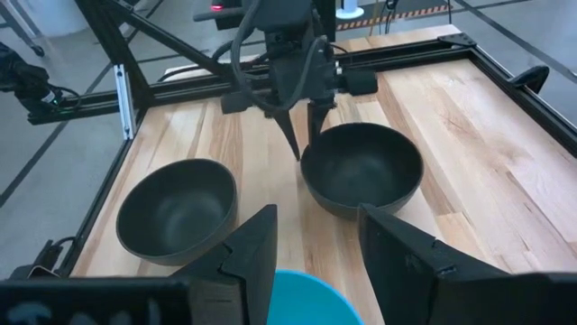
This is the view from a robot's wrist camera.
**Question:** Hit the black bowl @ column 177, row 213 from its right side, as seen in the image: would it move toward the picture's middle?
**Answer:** no

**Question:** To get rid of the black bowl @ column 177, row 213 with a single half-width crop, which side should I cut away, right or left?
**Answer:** left

